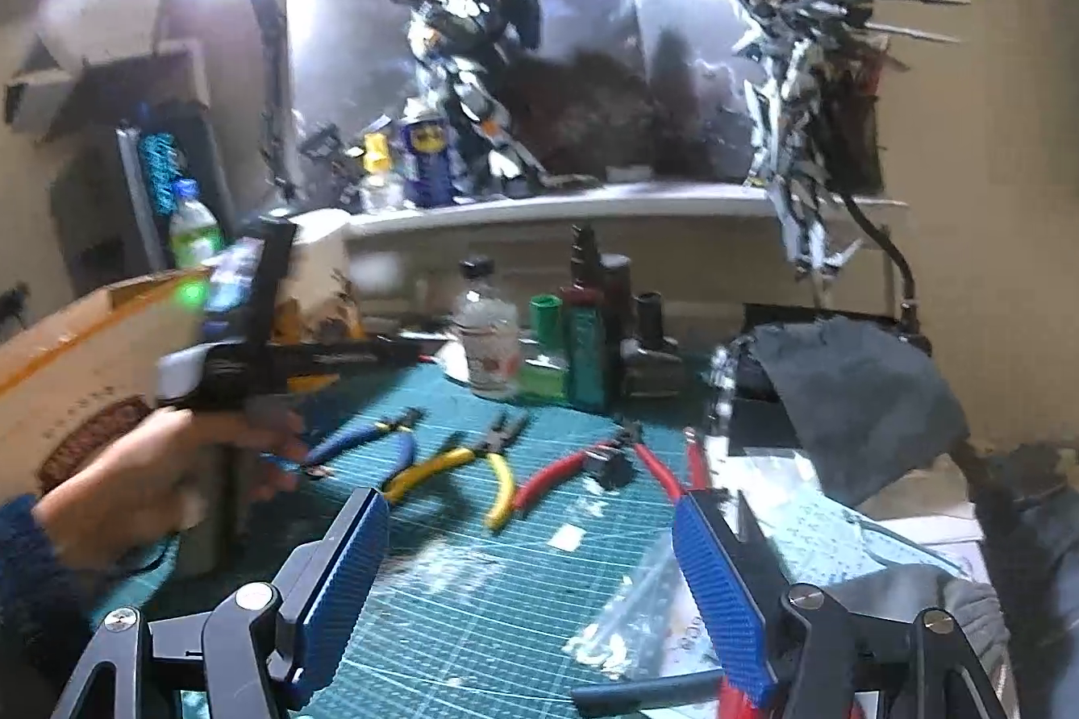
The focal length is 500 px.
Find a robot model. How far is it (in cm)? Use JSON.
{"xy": [472, 22], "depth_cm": 36.5}
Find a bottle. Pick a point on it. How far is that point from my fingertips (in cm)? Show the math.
Where the fingertips would meet: pixel (532, 507), depth ~ 12.9 cm
Bottle: pixel (485, 321), depth ~ 38.1 cm
Ahead = object depth - fingertip depth = 38.1 - 12.9 = 25.2 cm
Right of the fingertips ~ -3.5 cm
Down from the fingertips ~ -7.4 cm
Total distance = sqrt(ahead**2 + right**2 + down**2) = sqrt(25.2**2 + (-3.5)**2 + (-7.4)**2) = 26.5 cm
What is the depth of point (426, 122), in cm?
41.6
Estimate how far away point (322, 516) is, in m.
0.295
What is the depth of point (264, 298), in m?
0.265
